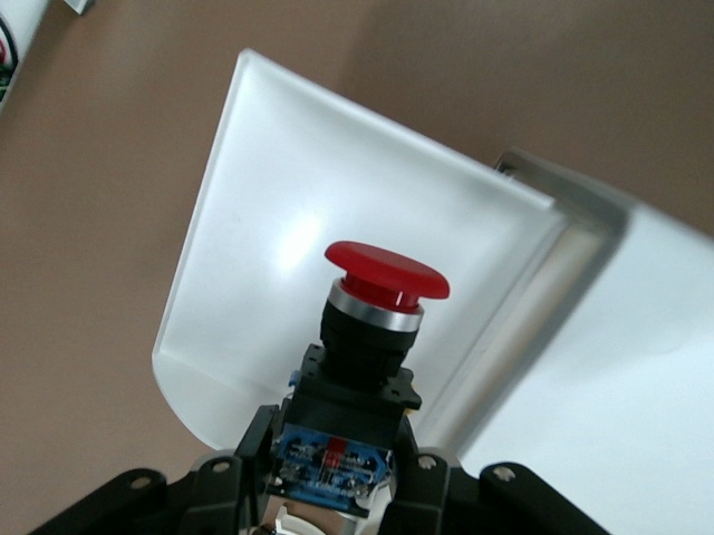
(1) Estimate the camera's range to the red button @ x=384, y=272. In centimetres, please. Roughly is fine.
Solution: 12 cm.
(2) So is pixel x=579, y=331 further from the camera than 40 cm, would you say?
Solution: No.
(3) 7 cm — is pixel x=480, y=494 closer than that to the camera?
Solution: No.
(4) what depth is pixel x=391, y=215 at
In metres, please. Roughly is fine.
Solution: 0.30 m.
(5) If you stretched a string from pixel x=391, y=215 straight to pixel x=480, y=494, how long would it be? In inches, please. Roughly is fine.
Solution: 8 in.
